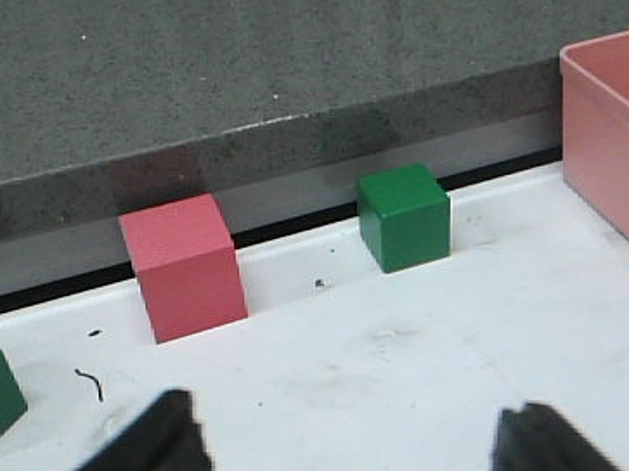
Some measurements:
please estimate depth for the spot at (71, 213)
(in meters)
0.545 meters

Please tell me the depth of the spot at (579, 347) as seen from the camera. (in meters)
0.491 meters

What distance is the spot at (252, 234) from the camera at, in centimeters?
60.5 centimeters

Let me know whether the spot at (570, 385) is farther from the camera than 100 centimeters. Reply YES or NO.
NO

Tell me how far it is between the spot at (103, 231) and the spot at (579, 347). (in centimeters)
30.8 centimeters

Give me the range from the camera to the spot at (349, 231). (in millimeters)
605 millimeters

